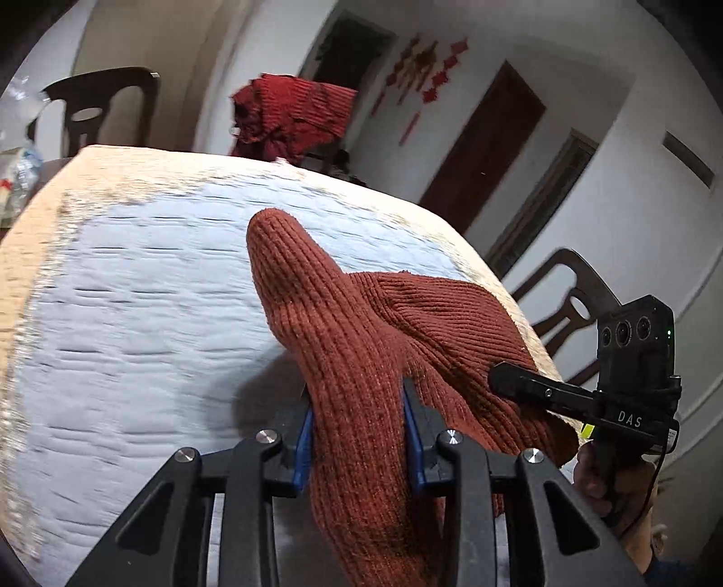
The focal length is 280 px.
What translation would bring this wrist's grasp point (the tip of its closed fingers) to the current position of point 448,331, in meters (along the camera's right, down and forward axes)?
(0.056, -0.022, 0.034)

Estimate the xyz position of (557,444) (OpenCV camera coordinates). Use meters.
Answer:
(0.132, 0.088, 0.131)

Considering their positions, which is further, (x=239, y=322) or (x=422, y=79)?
(x=422, y=79)

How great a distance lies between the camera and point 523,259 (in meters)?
1.390

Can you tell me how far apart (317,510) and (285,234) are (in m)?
0.126

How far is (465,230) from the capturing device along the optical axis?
296.2 centimetres

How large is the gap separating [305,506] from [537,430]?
0.151 m

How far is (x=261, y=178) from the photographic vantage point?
0.407 metres

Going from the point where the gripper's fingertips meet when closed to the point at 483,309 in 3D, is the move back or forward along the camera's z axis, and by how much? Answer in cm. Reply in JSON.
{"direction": "forward", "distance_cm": 5.8}

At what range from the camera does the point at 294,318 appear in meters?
0.112

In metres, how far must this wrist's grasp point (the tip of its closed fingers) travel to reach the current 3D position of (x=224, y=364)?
0.110

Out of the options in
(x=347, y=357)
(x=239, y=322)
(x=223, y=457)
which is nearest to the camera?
(x=223, y=457)

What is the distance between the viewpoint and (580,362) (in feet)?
2.113

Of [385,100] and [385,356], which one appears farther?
[385,100]

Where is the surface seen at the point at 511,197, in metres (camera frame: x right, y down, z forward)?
(1.656, -1.223, 2.472)

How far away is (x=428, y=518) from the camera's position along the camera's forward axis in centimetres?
7.7

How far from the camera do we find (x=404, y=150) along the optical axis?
7.699 ft

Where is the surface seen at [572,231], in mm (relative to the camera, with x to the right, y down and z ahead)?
(1171, -433, 1131)

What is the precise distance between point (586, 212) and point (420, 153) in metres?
1.643

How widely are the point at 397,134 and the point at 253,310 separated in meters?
2.845

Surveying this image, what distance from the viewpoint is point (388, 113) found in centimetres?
247.7

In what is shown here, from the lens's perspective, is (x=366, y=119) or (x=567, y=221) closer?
(x=567, y=221)

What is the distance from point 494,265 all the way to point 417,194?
1.190 meters

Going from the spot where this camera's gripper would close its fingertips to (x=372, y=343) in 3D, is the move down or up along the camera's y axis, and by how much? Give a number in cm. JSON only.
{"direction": "up", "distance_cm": 2.2}

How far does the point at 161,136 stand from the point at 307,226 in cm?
83.8

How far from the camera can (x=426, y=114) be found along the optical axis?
81.54 inches

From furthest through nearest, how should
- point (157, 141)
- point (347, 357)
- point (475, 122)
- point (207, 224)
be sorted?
point (475, 122), point (157, 141), point (207, 224), point (347, 357)
